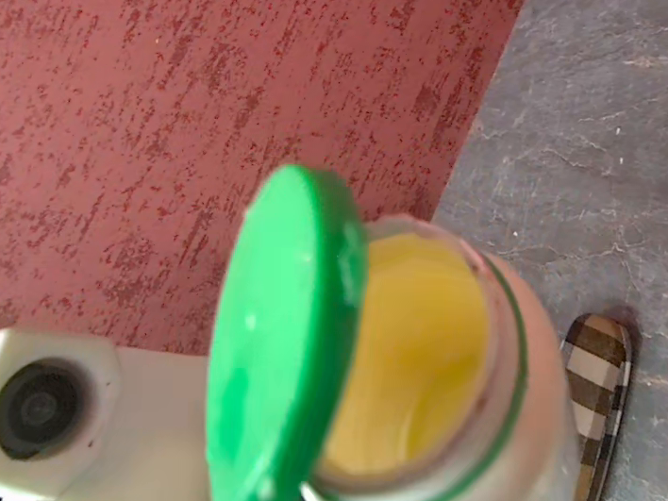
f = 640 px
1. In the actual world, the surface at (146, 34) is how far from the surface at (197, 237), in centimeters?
About 20.1 centimeters apart.
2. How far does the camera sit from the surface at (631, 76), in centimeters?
Looks like 51.8 centimeters.
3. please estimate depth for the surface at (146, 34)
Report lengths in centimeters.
I'd say 67.1 centimeters.
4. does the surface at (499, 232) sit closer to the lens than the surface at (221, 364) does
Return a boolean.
false
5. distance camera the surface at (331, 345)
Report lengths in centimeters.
I'd estimate 7.4 centimeters.
